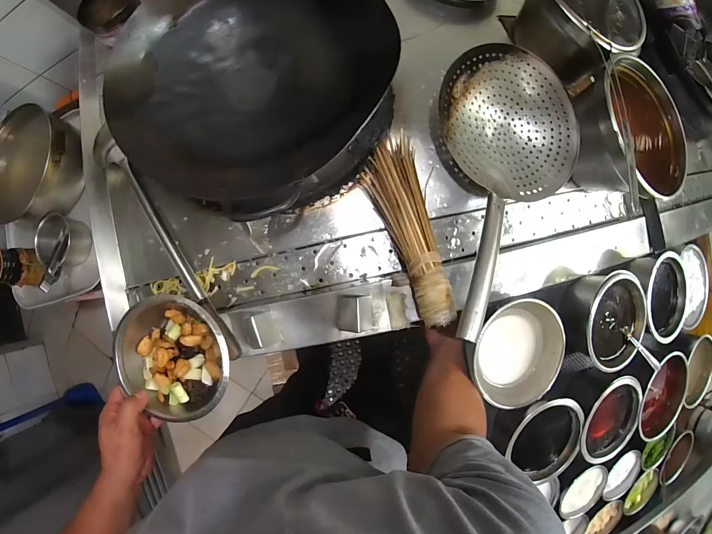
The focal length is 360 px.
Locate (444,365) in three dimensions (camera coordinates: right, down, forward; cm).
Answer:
(14.5, 15.0, 53.8)

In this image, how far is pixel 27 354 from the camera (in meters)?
1.123

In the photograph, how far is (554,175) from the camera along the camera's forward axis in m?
0.527

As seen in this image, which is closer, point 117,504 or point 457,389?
point 117,504

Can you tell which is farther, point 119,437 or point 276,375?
point 276,375

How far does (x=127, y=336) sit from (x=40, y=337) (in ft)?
5.154

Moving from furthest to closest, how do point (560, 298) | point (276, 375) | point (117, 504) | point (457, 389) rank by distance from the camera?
point (276, 375) > point (560, 298) > point (457, 389) > point (117, 504)

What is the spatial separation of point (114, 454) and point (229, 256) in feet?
1.266

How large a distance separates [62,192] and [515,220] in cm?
89.5

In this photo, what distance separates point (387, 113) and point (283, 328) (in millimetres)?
397

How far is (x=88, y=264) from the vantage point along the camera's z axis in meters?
0.620

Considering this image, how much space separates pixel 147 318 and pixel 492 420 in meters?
0.599

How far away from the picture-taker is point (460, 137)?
53.9 centimetres

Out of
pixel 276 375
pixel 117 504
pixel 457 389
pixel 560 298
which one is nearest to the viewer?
pixel 117 504

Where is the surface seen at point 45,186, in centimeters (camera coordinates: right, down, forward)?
(-59.4, -17.2, 49.5)

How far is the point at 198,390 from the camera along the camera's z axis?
0.381 metres

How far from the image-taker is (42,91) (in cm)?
75.1

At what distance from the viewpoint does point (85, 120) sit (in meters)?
0.547

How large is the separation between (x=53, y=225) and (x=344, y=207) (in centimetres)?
63.6

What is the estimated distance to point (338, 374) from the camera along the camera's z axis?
128.3 centimetres

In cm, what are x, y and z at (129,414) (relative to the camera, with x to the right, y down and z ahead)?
(-24.6, 17.0, 32.1)

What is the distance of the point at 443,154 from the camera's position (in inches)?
23.39

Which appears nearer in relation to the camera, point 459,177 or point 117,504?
point 117,504
